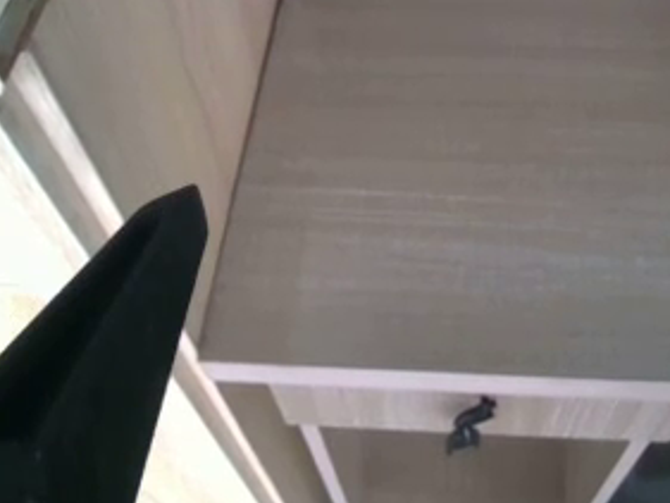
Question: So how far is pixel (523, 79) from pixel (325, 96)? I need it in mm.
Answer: 148 mm

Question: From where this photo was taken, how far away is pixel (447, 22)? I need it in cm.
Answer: 62 cm

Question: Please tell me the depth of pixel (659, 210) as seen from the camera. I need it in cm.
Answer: 51 cm

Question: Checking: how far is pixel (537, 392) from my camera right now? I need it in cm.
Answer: 46 cm

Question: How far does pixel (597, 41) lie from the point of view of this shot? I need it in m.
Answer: 0.60 m

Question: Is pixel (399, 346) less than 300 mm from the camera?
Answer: No

